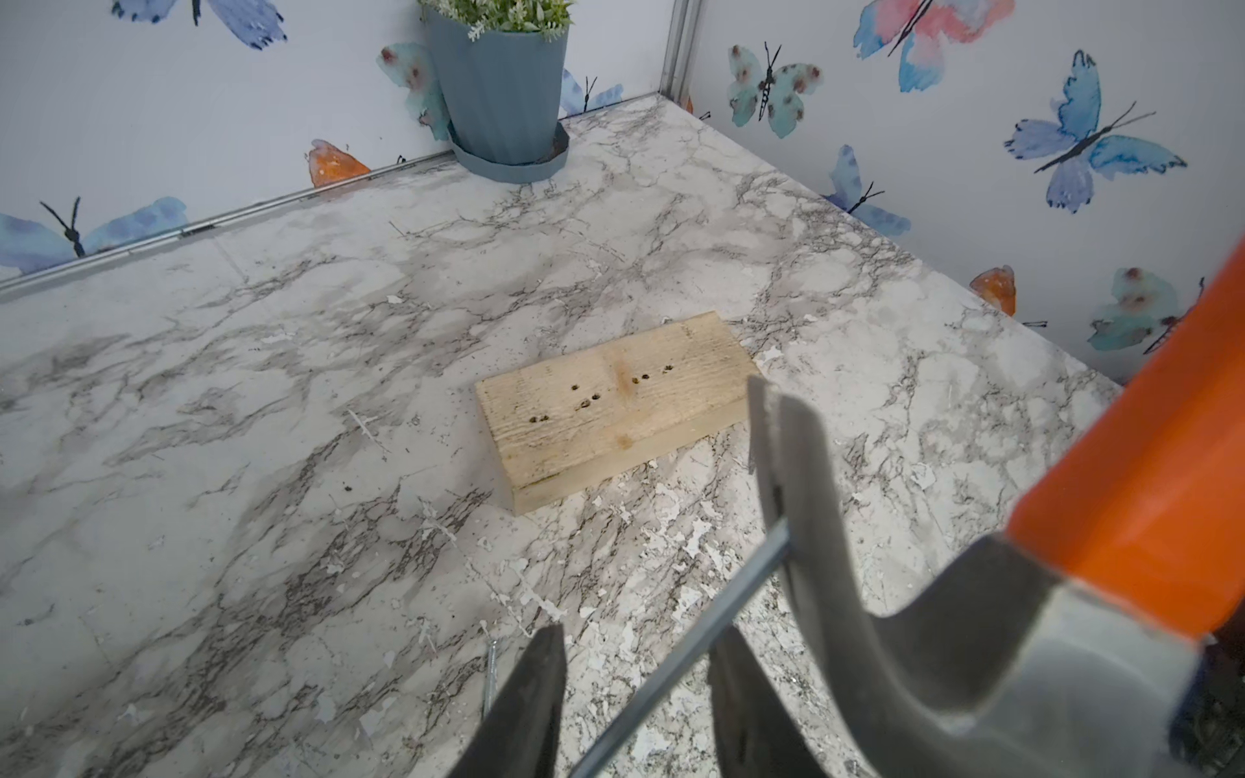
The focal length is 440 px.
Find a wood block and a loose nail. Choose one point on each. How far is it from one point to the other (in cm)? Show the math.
Wood block: pixel (612, 411), depth ≈ 29.3 cm
Loose nail: pixel (490, 675), depth ≈ 23.3 cm
Difference in the image plane ≈ 14.4 cm
Depth difference = 29.3 - 23.3 = 6.0 cm
Straight-line distance = √(difference in the image plane² + depth difference²) = √(14.4² + 6.0²) = 15.6 cm
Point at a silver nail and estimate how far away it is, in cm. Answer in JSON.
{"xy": [707, 619], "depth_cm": 8.7}
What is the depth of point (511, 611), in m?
0.254
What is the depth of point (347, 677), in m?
0.225
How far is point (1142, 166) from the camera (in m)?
0.434
